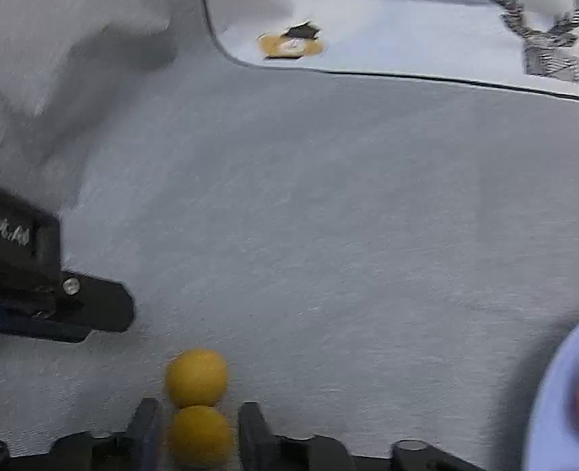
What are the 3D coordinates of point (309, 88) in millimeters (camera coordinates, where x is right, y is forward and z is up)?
(19, 394, 117)

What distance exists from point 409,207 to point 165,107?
19.3cm

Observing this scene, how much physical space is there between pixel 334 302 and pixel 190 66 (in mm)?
242

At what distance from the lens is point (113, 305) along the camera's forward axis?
165 millimetres

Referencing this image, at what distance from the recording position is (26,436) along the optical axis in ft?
0.682

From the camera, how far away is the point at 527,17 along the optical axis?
1.437 ft

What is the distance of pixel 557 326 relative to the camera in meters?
0.234

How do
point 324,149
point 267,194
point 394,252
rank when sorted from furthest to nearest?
point 324,149 > point 267,194 > point 394,252

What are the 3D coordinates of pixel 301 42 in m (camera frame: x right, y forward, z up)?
(0.017, 0.457, 0.183)

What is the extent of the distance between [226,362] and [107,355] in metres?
0.062

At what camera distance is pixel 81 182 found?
305mm

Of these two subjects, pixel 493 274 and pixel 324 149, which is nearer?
pixel 493 274

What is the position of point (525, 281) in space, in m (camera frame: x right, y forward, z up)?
(0.130, 0.255, -0.021)

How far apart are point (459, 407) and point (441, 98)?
24.6 centimetres

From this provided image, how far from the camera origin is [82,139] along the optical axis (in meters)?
0.302

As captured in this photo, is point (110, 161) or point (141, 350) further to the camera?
point (110, 161)

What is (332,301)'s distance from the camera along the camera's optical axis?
0.256m

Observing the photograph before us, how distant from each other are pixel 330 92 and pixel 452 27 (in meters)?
0.166

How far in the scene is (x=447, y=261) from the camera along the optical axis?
26.8 cm

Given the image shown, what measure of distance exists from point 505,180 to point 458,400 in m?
0.157

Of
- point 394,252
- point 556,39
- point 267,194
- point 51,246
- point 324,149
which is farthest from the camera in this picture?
point 556,39

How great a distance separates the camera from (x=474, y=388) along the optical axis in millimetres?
216
